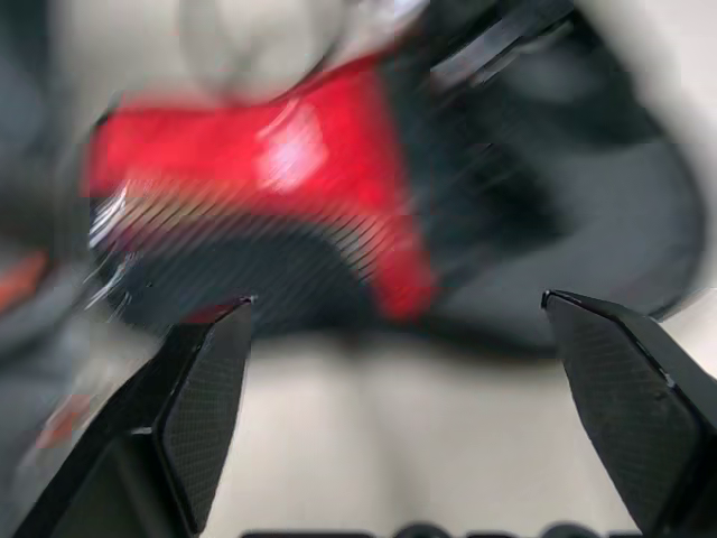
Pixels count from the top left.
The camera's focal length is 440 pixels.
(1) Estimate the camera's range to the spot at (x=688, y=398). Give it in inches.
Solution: 2.4
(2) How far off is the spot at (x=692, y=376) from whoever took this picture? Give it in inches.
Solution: 2.6
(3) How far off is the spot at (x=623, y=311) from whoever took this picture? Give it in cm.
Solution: 8.2
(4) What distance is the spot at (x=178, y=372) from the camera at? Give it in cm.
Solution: 6.7
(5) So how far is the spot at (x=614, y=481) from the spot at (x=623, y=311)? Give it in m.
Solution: 0.030
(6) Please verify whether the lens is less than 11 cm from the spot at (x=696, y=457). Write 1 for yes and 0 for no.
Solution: 1
